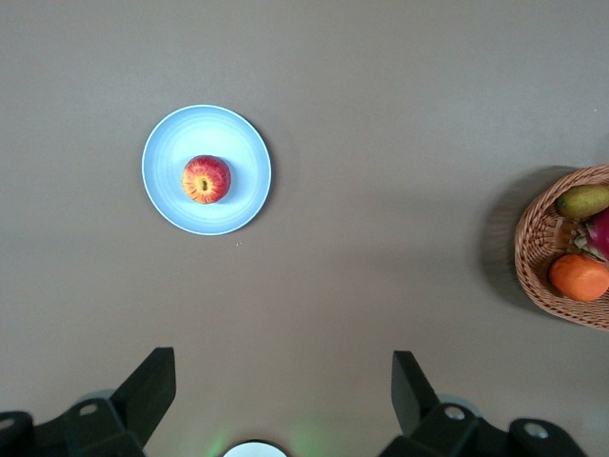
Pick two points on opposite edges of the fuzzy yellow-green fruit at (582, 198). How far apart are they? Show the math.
Actual size ≈ 4.8 cm
Edges: (582, 185), (582, 217)
Size in the image = 217 − 185 = 32 px
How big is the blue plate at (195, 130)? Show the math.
Actual size ≈ 19.8 cm
Edges: (206, 105), (206, 234)
Size in the image = 234 − 105 = 129 px
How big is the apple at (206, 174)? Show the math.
Actual size ≈ 6.8 cm
Edges: (206, 155), (206, 203)
Size in the image = 203 − 155 = 48 px
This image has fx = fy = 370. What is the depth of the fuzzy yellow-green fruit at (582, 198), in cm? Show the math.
Depth = focal length × actual size ÷ size in the image = 370 × 4.8 ÷ 32 = 55.5 cm
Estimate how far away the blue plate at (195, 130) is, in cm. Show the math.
Depth = focal length × actual size ÷ size in the image = 370 × 19.8 ÷ 129 = 56.8 cm
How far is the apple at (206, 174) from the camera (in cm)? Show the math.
Depth = focal length × actual size ÷ size in the image = 370 × 6.8 ÷ 48 = 52.4 cm
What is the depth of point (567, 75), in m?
0.56
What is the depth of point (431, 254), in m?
0.62
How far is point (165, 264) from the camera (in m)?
0.62
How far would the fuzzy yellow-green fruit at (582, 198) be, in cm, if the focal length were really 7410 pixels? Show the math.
Depth = focal length × actual size ÷ size in the image = 7410 × 4.8 ÷ 32 = 1111.5 cm
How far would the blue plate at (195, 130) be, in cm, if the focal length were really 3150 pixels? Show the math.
Depth = focal length × actual size ÷ size in the image = 3150 × 19.8 ÷ 129 = 483.5 cm
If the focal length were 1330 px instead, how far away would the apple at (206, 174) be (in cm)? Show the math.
Depth = focal length × actual size ÷ size in the image = 1330 × 6.8 ÷ 48 = 188.4 cm
